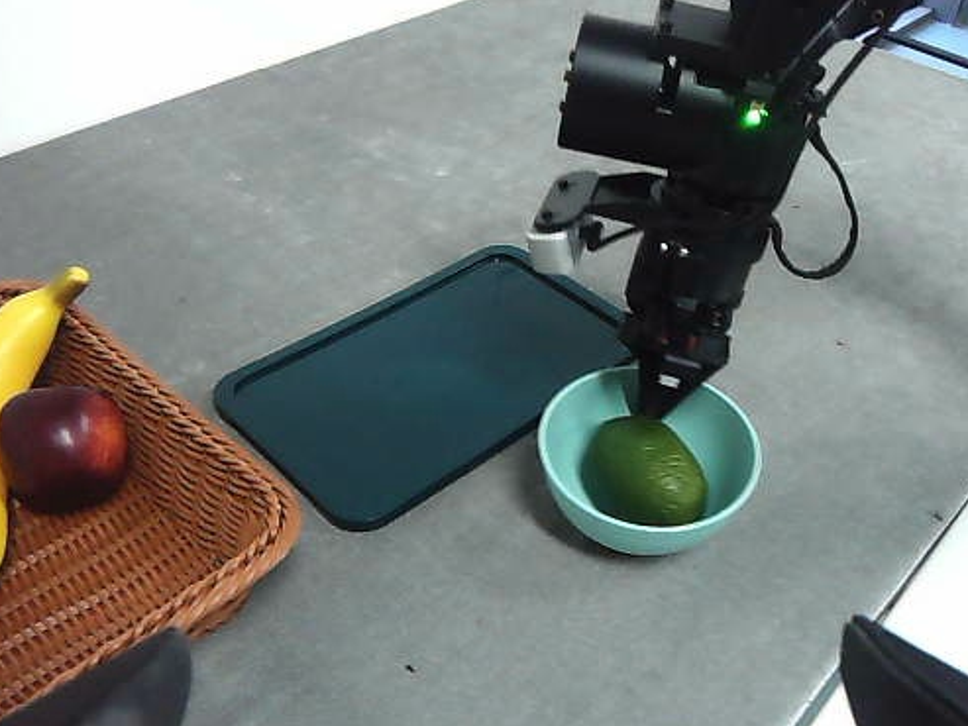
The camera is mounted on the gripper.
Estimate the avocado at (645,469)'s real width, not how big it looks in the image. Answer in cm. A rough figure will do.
Approximately 8 centimetres.
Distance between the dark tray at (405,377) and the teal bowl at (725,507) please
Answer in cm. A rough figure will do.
I get 23 centimetres.
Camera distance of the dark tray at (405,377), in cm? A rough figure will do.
About 60 centimetres.
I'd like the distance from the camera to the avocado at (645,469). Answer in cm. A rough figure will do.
48 centimetres.
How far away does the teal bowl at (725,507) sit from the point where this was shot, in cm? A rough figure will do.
The camera is 48 centimetres from the teal bowl at (725,507).
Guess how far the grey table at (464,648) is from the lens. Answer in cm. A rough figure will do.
46 centimetres or so.
